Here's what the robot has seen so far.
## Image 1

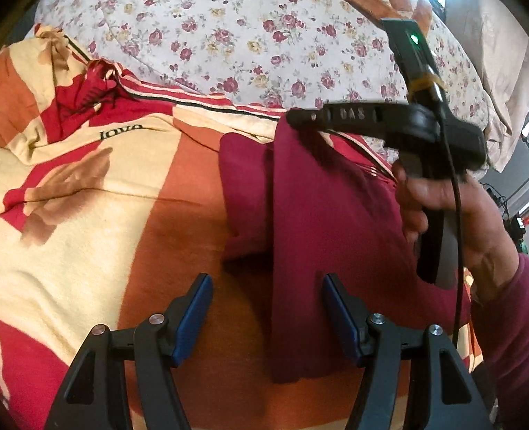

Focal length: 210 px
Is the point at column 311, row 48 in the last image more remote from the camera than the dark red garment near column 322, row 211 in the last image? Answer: Yes.
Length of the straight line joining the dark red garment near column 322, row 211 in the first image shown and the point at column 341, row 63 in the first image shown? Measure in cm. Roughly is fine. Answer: 33 cm.
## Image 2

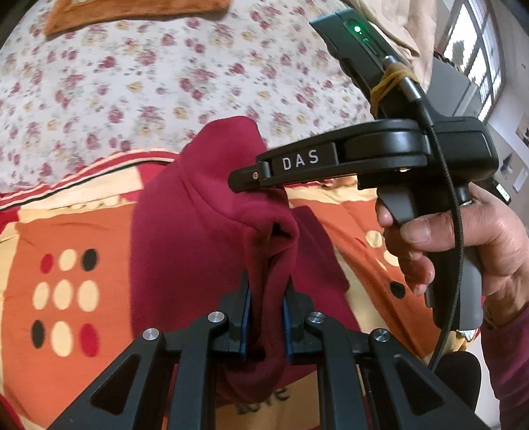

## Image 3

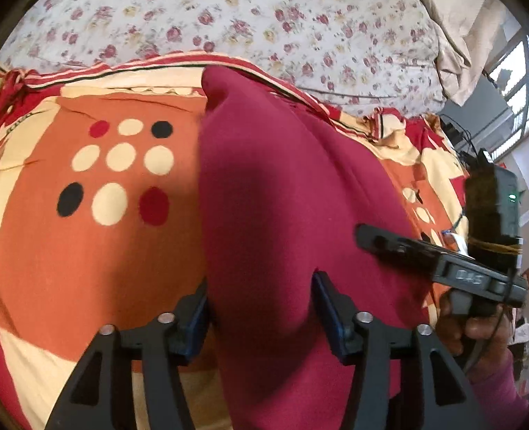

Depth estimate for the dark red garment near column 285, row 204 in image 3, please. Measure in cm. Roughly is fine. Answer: 10 cm.
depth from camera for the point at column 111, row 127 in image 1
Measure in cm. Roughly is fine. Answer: 20 cm.
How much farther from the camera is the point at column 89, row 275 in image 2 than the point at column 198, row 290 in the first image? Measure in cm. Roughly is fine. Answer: 8 cm.
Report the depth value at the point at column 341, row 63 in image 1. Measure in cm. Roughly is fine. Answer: 30 cm.
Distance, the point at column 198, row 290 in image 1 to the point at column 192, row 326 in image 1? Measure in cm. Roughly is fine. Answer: 2 cm.
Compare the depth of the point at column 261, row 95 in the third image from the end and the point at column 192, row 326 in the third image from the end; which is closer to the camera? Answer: The point at column 192, row 326 in the third image from the end.
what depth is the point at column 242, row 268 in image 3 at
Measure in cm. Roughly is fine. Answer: 10 cm.
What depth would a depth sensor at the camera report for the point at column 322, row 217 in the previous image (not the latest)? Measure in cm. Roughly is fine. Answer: 36 cm.
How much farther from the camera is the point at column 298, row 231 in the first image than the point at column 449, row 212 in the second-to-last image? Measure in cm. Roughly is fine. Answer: 6 cm.
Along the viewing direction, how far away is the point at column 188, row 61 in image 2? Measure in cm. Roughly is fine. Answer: 29 cm.
